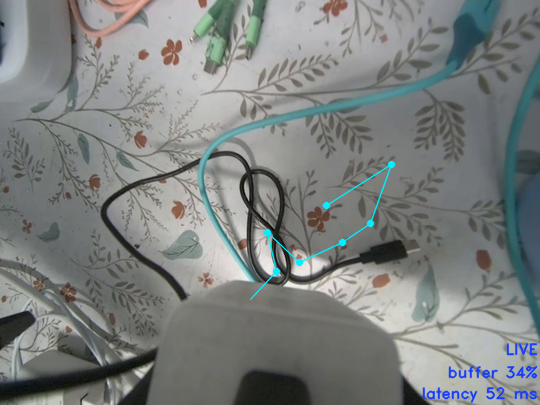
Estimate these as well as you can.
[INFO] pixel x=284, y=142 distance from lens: 138 millimetres
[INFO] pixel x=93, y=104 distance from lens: 176 millimetres
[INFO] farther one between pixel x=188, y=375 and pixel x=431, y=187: pixel x=431, y=187
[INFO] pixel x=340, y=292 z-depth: 136 millimetres
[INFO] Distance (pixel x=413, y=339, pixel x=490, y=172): 92 millimetres
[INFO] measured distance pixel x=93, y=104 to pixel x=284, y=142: 153 millimetres
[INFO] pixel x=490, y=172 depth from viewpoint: 111 millimetres
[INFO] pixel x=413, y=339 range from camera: 127 millimetres
